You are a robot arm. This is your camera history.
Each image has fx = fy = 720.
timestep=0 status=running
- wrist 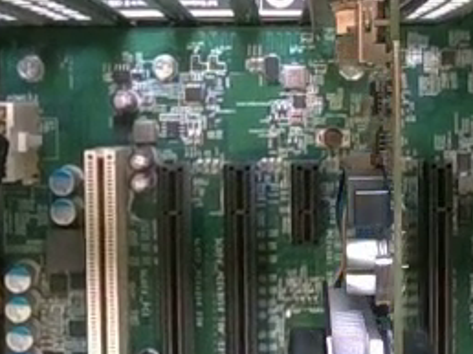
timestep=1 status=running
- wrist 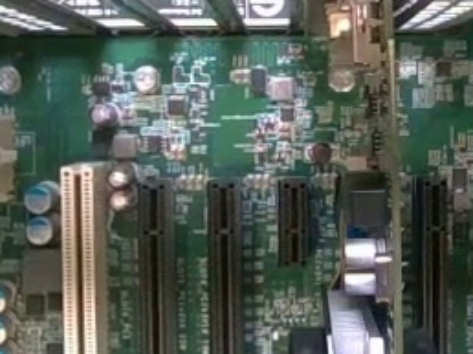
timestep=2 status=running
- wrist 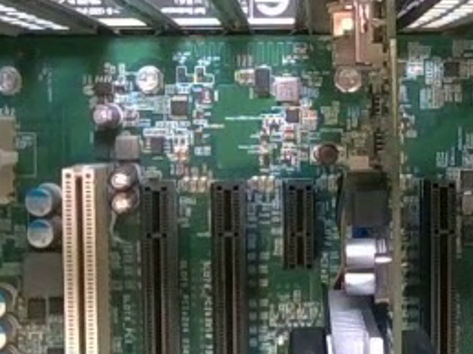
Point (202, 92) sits 21.5cm from the camera.
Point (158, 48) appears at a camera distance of 21.5cm.
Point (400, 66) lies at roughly 20.9cm from the camera.
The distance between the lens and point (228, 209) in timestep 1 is 20.9cm.
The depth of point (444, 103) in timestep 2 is 20.9cm.
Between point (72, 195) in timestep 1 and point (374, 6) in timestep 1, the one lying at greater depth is point (72, 195) in timestep 1.
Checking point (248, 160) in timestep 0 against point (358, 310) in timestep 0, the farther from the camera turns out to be point (248, 160) in timestep 0.
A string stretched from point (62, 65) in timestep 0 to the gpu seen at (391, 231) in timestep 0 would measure 13.1cm.
